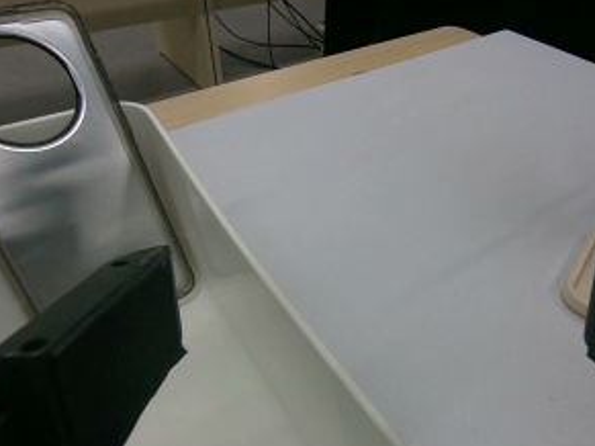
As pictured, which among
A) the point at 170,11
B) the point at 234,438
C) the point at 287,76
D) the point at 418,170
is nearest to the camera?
the point at 234,438

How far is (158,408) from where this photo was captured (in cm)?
22.3

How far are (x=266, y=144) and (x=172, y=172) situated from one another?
162mm

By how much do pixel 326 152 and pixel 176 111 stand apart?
188mm

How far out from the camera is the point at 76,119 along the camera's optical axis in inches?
9.60

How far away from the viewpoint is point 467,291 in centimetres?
27.2

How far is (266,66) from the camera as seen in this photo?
1991mm

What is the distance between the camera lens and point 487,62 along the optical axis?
1.750 feet

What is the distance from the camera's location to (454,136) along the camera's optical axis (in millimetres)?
408

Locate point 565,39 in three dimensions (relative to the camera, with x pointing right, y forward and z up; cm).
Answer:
(67.5, 105.2, 46.3)

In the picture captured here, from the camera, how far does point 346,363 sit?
0.238m

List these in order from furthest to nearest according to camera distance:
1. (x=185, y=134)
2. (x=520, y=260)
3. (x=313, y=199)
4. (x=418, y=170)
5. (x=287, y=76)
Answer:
(x=287, y=76)
(x=185, y=134)
(x=418, y=170)
(x=313, y=199)
(x=520, y=260)

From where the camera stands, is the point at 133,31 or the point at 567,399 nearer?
the point at 567,399

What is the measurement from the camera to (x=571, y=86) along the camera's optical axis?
48.5 cm

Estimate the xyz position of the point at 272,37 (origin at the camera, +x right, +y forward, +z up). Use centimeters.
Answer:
(-10.6, 208.7, 85.4)

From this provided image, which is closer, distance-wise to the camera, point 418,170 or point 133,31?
point 418,170

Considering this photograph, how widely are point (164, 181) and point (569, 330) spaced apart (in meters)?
0.257

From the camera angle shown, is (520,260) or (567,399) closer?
(567,399)

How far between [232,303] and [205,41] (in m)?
1.683

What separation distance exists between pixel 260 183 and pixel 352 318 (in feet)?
0.472

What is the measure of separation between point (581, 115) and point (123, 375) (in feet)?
1.664

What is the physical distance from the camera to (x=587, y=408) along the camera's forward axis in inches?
8.40

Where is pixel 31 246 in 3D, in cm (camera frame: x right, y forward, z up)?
(-13.2, 23.7, -1.2)
